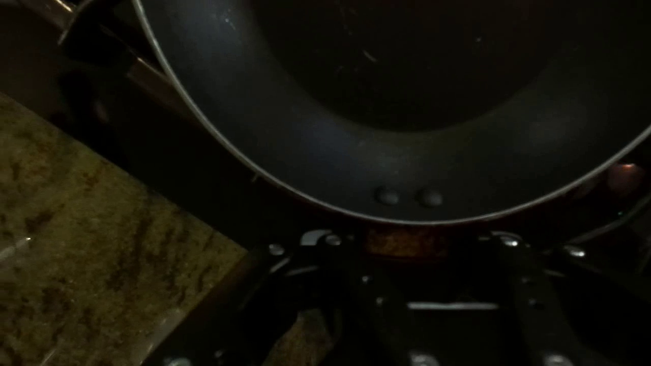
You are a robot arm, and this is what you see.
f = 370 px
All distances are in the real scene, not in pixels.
* **straight-line distance the spot at pixel (604, 269) to the spot at pixel (430, 233):** 0.055 m
* **straight-line distance the spot at pixel (356, 23) to the spot at pixel (357, 206):** 0.076 m
* **straight-line distance the spot at pixel (498, 75) to the spot at pixel (537, 280):** 0.097 m
* **the spot at pixel (356, 23) camera range:** 0.154 m
